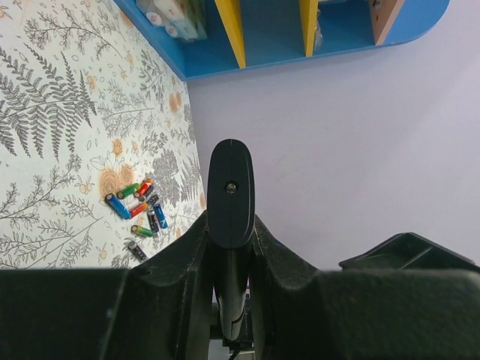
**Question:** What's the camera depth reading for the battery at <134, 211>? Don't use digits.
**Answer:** thirty-eight centimetres

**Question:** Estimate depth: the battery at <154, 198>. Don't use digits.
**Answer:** forty-four centimetres

